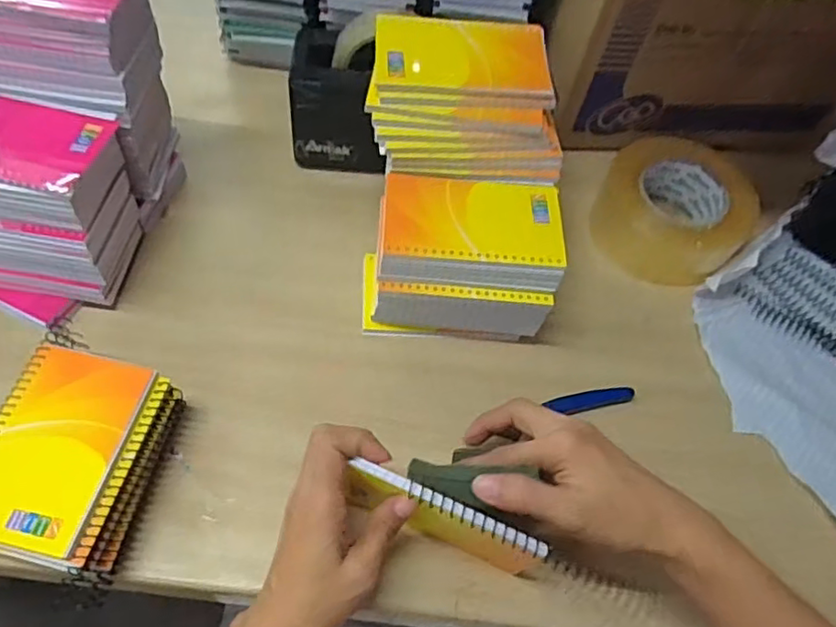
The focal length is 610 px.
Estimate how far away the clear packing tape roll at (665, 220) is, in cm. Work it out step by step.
Endpoints: (590, 212), (760, 212)
True span ≈ 15.1 cm
Span in pixels = 760 - 590 = 170 px
Distance from the camera = focal length × true span / span in pixels = 610 × 15.1 / 170 = 54.2 cm
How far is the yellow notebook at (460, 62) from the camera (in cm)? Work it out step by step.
Endpoints: (374, 60), (548, 63)
True span ≈ 13.4 cm
Span in pixels = √((548 - 374)² + (63 - 60)²) = 174 px
Distance from the camera = focal length × true span / span in pixels = 610 × 13.4 / 174 = 47.0 cm
